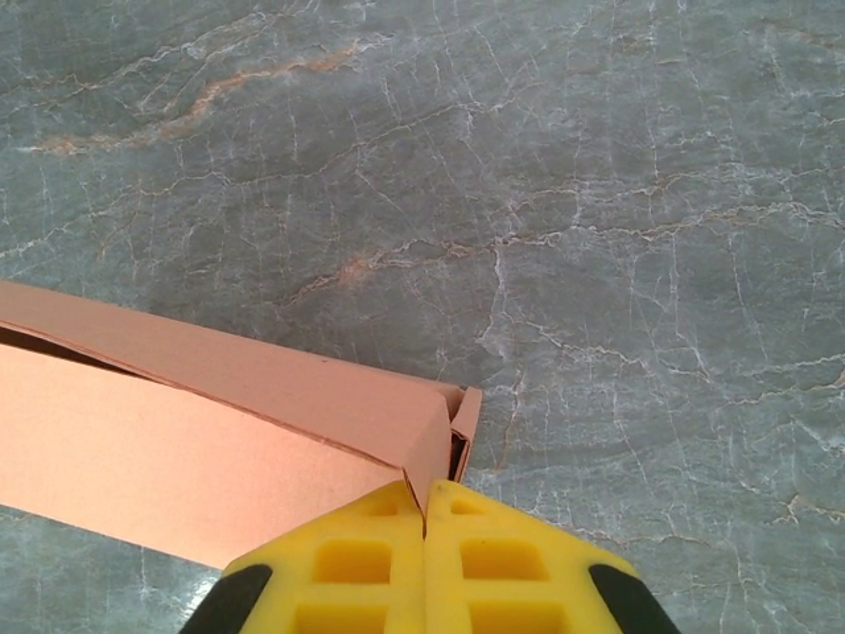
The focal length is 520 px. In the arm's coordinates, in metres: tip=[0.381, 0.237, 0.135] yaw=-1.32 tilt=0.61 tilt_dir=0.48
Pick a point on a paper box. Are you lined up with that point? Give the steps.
Paper box: at (186, 441)
Going straight down, the gripper lands at: (476, 440)
Gap right in the image ≈ -0.051 m
Gap up in the image ≈ 0.010 m
Image right, in the arm's axes = (cos(yaw), sin(yaw)) = (cos(-1.32), sin(-1.32)) = (0.248, -0.969)
Image up, in the arm's axes = (-sin(yaw), cos(yaw)) = (0.969, 0.248)
Move = gap right · image right + gap up · image up = -0.051 · (0.248, -0.969) + 0.010 · (0.969, 0.248) = (-0.003, 0.052) m
Target = tip + move = (0.381, 0.237) + (-0.003, 0.052) = (0.378, 0.289) m
Length of the move = √((-0.003)² + 0.052²) = 0.052 m
Lined up (within 0.02 m)? 0.052 ≥ 0.02, so no
